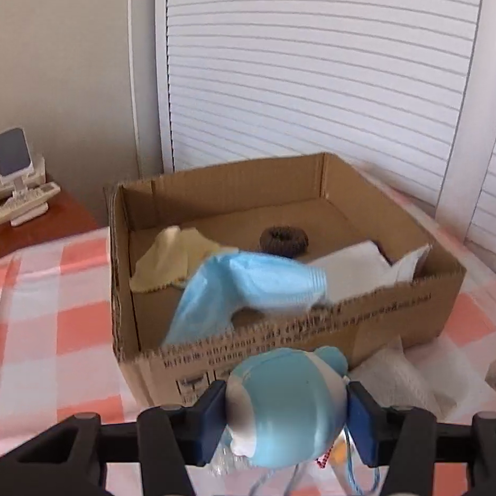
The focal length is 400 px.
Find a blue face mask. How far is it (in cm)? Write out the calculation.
Location: (229, 283)
Endpoints: (178, 305), (315, 268)
Apparent size = √((315 − 178)² + (305 − 268)²) = 142 px
Real size ≈ 10.3 cm
Distance from the camera = focal length × real size ÷ apparent size = 400 × 10.3 ÷ 142 = 29.0 cm
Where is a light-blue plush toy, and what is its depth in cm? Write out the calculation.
Location: (285, 397)
Endpoints: (226, 410), (346, 405)
Apparent size = √((346 − 226)² + (410 − 405)²) = 120 px
Real size ≈ 4.0 cm
Distance from the camera = focal length × real size ÷ apparent size = 400 × 4.0 ÷ 120 = 13.3 cm
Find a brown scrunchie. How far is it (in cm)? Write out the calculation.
Location: (282, 240)
Endpoints: (261, 236), (307, 245)
Apparent size = √((307 − 261)² + (245 − 236)²) = 47 px
Real size ≈ 4.7 cm
Distance from the camera = focal length × real size ÷ apparent size = 400 × 4.7 ÷ 47 = 40.0 cm
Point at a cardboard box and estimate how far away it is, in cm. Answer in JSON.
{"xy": [320, 194], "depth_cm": 48.0}
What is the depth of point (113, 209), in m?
0.330
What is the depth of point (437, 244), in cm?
30.4
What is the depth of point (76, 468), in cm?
6.4
